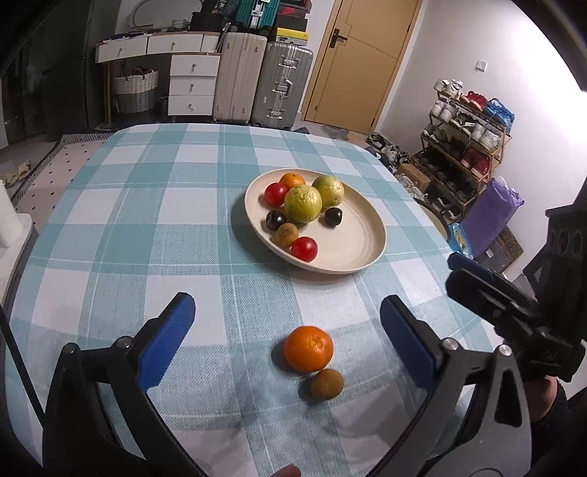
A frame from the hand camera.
### If the orange located at 308,348 were moved to exactly where the red tomato located at 304,249 is, would it look smaller in the photo?
Yes

### If a gradient fades the image to black at its bottom edge, which of the red tomato located at 304,249 or the small brown fruit located at 327,385 would be dimmed more?
The small brown fruit

### If the screen darkens row by row starting at the top, which of the small brown fruit located at 327,385 or the red tomato located at 304,249 goes dark first?
The red tomato

